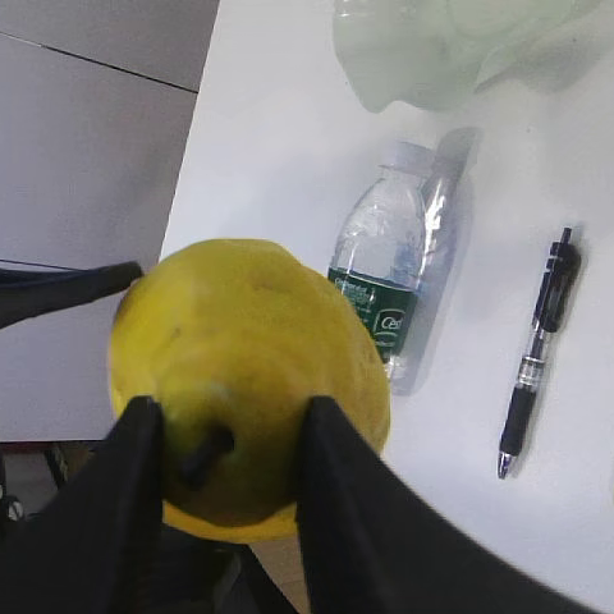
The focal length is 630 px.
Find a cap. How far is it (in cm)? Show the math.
Location: (412, 159)
Edge pixels: (386, 151), (431, 164)
Size in pixels = √((431 - 386)² + (164 - 151)²) = 47 px
Physical size ≈ 3.5 cm
Distance = focal length × physical size / size in pixels = 630 × 3.5 / 47 = 46.9 cm
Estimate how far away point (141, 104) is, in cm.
123.3
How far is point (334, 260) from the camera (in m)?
0.45
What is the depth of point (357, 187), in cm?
52.3
